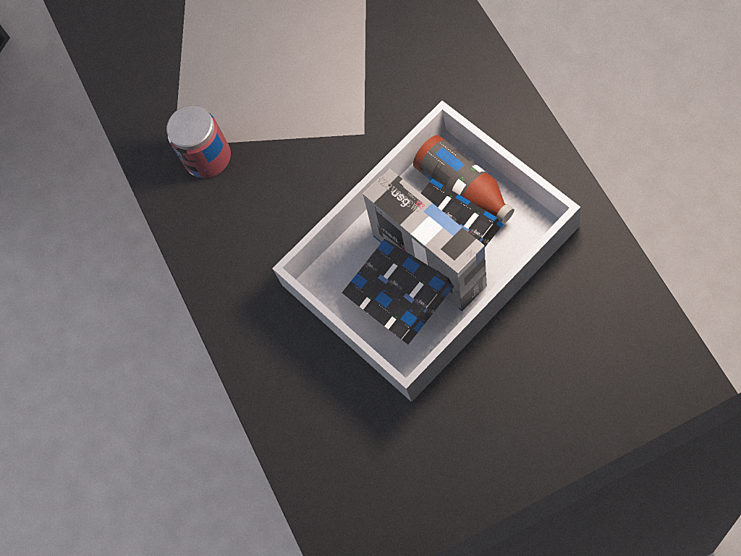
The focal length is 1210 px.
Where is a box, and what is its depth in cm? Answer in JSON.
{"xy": [427, 235], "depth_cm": 184.2}
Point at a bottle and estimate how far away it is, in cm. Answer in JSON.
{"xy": [461, 177], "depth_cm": 197.0}
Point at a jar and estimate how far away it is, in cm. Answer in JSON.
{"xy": [198, 141], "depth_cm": 200.9}
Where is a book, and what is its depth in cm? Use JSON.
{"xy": [409, 279], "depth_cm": 190.8}
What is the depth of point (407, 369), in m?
1.932
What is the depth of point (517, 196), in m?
2.016
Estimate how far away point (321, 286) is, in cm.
200.7
